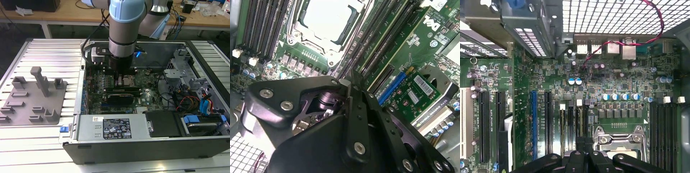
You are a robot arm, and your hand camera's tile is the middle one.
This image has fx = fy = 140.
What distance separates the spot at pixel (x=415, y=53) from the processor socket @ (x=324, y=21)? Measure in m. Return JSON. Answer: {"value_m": 0.113}
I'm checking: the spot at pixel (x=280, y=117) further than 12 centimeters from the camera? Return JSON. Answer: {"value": false}
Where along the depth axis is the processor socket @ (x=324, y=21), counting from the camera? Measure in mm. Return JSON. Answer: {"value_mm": 155}
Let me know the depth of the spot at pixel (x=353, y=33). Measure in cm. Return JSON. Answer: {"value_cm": 16.3}
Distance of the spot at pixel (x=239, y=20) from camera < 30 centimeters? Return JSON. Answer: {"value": true}
